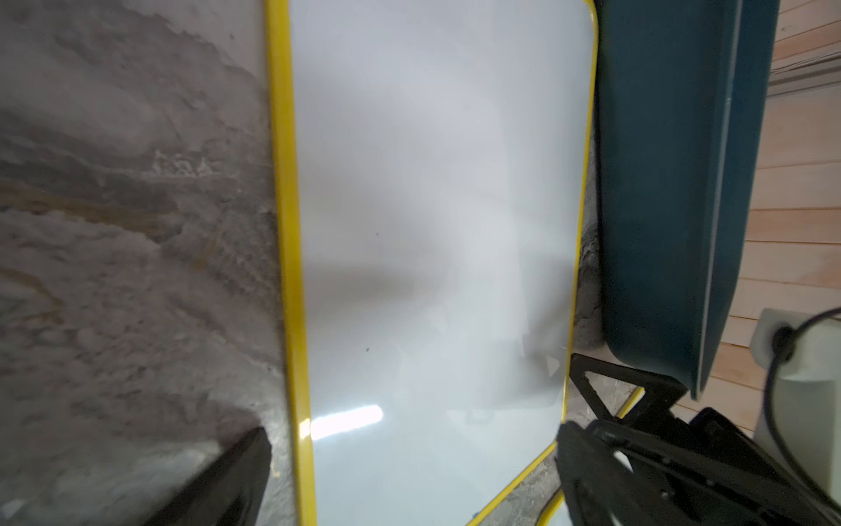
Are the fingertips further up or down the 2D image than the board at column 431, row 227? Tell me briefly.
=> The fingertips are further down in the 2D image.
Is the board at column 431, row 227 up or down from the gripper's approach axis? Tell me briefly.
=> Move the gripper up.
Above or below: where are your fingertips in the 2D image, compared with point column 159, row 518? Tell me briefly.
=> The fingertips appear above point column 159, row 518 in the 2D image.
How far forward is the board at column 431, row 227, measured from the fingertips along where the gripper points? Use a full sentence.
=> Projected onto the approach axis, the distance from the fingertips to the board at column 431, row 227 comes to 5.8 centimeters.
